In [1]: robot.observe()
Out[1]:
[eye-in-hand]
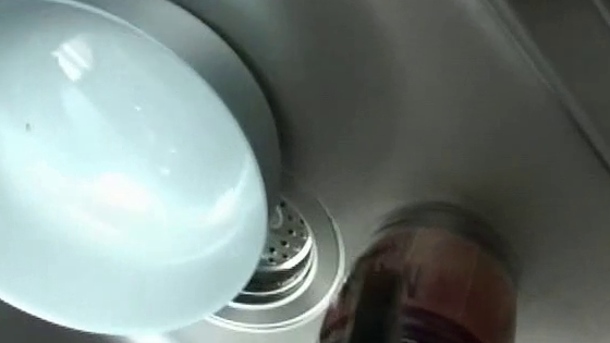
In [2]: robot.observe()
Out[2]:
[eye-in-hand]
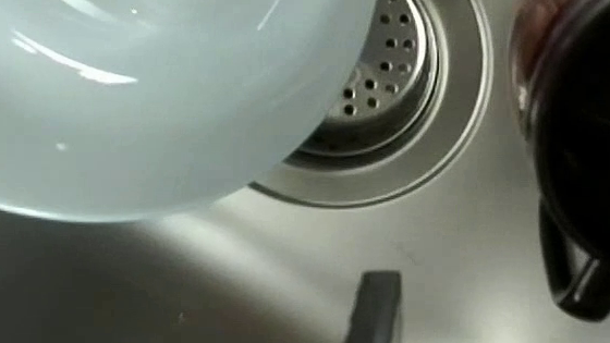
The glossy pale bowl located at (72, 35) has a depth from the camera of 31.0 centimetres.
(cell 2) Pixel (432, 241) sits 32.6 centimetres from the camera.
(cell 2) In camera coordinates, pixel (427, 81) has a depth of 30.2 centimetres.
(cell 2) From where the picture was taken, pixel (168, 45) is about 30.7 centimetres away.
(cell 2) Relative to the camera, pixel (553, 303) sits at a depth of 32.3 centimetres.
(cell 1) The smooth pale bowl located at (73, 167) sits 46.7 centimetres from the camera.
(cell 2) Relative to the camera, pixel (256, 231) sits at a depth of 33.7 centimetres.
